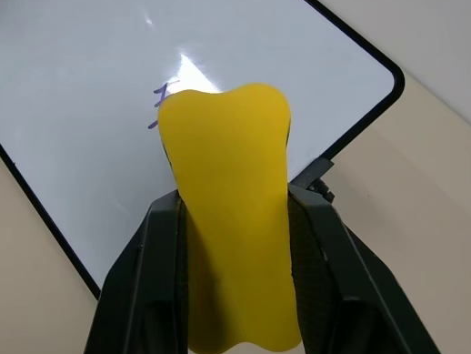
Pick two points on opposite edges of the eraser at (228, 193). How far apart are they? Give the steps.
Actual size ≈ 6.3 cm
Opposite edges: (222, 92), (238, 343)
Size in pixels = √((238 − 222)² + (343 − 92)²) = 252 px
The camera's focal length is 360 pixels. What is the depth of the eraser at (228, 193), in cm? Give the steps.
Depth = focal length × actual size ÷ size in pixels = 360 × 6.3 ÷ 252 = 9.0 cm
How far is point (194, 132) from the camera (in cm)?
9.1
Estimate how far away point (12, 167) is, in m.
0.218
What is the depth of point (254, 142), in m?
0.090
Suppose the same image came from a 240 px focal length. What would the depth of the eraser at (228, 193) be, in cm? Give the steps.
Depth = focal length × actual size ÷ size in pixels = 240 × 6.3 ÷ 252 = 6.0 cm
